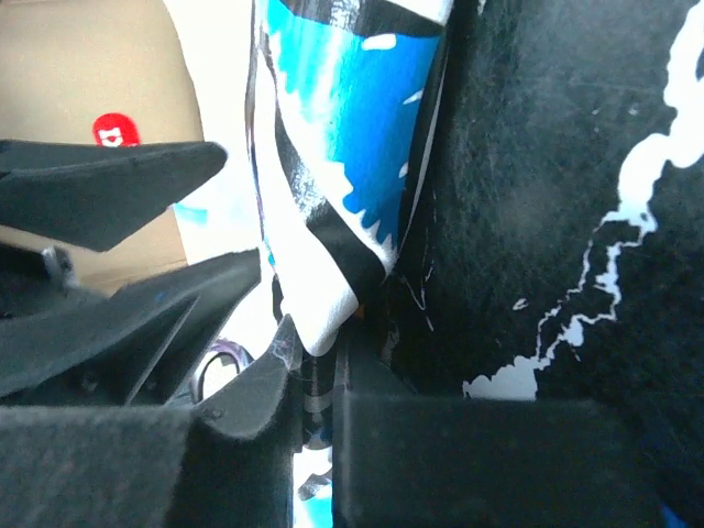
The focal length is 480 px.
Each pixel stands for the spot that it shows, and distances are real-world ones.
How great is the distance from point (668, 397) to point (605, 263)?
19 millimetres

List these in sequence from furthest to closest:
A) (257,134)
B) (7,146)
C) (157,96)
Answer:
(157,96)
(7,146)
(257,134)

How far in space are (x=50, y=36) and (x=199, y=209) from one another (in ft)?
0.388

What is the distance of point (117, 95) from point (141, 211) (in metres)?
0.123

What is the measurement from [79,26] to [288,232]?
0.231m

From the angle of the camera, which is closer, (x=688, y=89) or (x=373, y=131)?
(x=688, y=89)

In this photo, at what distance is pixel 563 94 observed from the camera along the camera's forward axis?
63mm

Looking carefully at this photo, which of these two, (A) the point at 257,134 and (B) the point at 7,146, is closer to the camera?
(A) the point at 257,134

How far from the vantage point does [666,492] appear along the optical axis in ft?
0.213

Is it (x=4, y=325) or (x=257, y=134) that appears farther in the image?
(x=4, y=325)

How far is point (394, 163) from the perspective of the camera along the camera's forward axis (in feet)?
0.280

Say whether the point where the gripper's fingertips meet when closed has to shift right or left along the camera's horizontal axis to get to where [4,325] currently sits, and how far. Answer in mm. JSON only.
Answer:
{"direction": "left", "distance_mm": 86}

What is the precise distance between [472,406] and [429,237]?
0.246ft

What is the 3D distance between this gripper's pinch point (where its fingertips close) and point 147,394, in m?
0.082

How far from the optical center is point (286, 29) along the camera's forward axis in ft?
0.259

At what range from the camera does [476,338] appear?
9.9 centimetres

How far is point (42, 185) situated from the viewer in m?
0.162

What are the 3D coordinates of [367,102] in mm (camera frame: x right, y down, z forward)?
(3, -26, 78)

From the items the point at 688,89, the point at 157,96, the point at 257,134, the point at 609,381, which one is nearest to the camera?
the point at 688,89

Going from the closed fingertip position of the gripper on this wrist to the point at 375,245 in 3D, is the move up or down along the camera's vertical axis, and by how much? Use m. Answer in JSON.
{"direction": "up", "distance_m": 0.023}

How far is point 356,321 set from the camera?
0.407 ft

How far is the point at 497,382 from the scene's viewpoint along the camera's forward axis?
0.317ft

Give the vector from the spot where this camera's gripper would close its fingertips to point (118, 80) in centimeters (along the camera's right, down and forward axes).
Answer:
(-12.7, -12.5, 12.5)

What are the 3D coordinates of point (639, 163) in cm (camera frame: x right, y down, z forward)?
(3.4, -1.2, 5.5)

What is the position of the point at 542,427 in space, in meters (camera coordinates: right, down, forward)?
(0.013, 0.011, 0.032)

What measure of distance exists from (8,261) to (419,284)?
0.150m

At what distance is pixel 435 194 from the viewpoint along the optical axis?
0.099 metres
